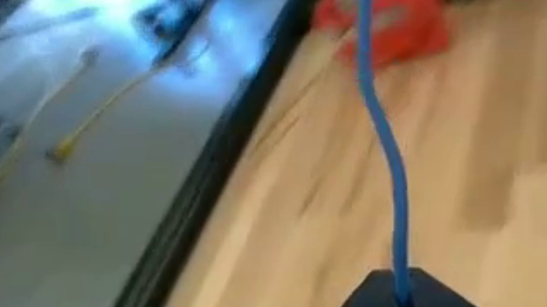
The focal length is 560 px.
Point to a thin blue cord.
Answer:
[389, 147]

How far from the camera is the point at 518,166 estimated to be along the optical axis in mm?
386

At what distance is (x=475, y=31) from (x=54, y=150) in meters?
2.72

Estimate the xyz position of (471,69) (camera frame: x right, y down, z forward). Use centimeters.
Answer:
(17.6, -7.4, 48.3)

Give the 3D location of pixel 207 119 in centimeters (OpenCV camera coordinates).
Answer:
(-26.6, -13.6, 241.4)

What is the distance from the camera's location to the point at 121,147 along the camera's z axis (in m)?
2.61

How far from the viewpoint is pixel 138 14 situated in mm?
3449

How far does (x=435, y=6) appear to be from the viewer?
0.49m

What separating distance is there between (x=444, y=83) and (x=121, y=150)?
225.1cm

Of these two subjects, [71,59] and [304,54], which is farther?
[71,59]

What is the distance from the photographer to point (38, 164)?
291.7cm

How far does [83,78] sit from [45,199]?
1.01m

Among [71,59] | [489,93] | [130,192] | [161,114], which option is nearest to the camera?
[489,93]

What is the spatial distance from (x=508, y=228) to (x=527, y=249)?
0.02 meters

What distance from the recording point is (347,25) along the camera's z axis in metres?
0.53

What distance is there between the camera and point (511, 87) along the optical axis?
1.455ft

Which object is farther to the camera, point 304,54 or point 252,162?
point 304,54

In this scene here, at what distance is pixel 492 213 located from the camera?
371 millimetres
